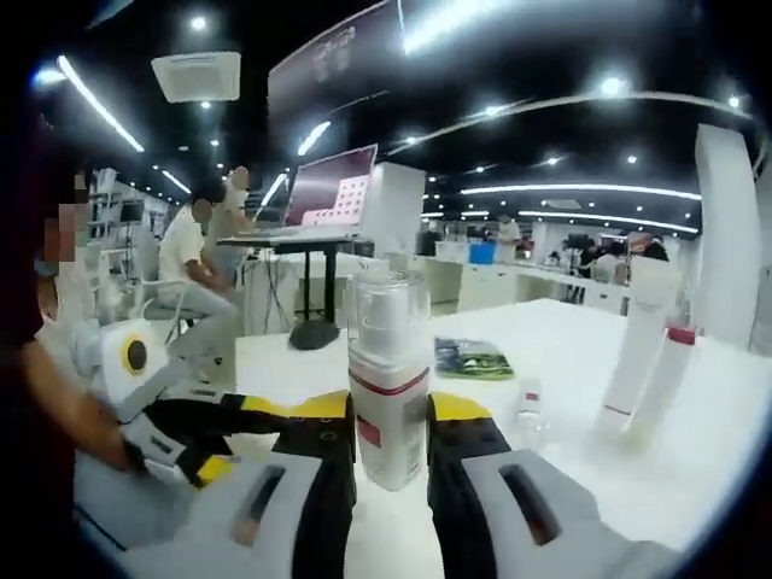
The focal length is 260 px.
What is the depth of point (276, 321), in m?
1.678
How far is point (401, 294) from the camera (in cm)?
9.0
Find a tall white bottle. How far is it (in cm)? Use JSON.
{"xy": [387, 302], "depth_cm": 8.9}
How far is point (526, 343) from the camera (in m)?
0.455
